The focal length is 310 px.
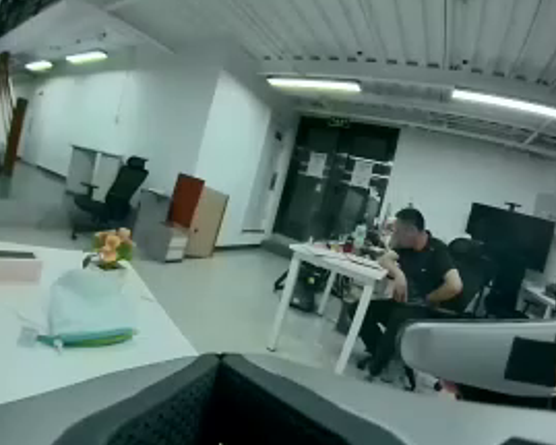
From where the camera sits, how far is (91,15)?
9.318ft

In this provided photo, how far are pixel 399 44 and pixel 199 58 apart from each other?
7.868 feet

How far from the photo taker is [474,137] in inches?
158.26

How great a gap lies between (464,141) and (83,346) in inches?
196.86

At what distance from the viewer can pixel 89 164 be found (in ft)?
12.57

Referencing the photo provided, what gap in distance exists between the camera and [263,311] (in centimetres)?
275.8

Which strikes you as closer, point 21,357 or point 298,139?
point 21,357

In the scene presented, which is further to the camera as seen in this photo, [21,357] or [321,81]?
[321,81]

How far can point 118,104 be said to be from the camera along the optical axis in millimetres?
4080

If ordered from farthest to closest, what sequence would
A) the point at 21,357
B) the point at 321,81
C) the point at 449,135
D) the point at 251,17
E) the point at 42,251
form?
the point at 449,135
the point at 321,81
the point at 251,17
the point at 42,251
the point at 21,357

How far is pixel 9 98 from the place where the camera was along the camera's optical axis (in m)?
3.53

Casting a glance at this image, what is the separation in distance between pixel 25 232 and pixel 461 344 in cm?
355.0

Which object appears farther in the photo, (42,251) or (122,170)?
(122,170)

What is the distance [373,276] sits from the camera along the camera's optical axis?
1834mm

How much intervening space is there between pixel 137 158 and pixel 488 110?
438.5 centimetres

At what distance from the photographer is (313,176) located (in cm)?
508.6

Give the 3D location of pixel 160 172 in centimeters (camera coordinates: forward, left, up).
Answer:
(373.7, 149.0, 63.3)

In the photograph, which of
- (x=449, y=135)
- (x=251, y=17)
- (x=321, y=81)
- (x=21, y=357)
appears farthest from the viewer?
(x=449, y=135)

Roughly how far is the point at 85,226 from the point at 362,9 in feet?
11.98

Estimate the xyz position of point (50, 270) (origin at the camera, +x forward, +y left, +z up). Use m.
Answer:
(0.610, 0.528, -0.122)

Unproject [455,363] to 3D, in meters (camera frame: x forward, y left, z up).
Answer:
(0.134, -0.083, -0.065)

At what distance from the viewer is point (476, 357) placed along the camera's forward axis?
129 millimetres

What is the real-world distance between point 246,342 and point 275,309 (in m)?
0.82
